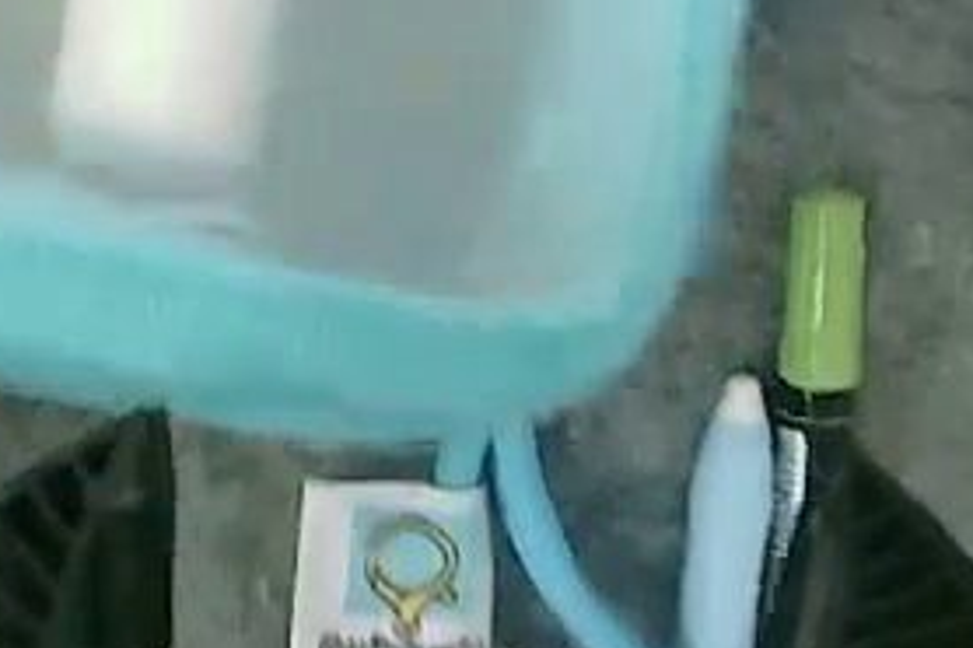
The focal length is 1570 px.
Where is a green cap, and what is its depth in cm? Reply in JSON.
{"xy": [824, 316], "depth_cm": 20.6}
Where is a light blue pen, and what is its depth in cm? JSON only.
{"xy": [729, 492], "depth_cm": 21.3}
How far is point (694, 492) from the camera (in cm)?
21.7
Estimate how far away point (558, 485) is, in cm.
21.9
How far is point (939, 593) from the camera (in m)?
0.105
